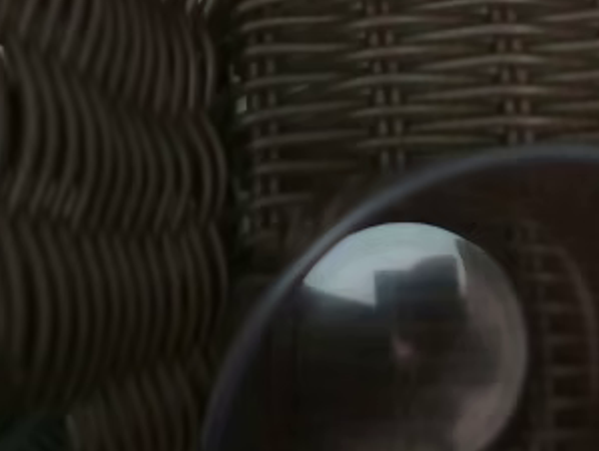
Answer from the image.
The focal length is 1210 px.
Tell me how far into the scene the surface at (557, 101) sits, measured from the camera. 0.241 metres
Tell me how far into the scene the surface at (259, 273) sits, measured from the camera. 0.240 metres
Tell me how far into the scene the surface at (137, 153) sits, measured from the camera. 0.209 metres
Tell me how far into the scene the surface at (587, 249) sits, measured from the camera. 0.237 metres
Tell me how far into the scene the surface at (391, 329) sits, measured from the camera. 0.238 metres
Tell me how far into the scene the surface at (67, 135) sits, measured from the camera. 0.183 metres
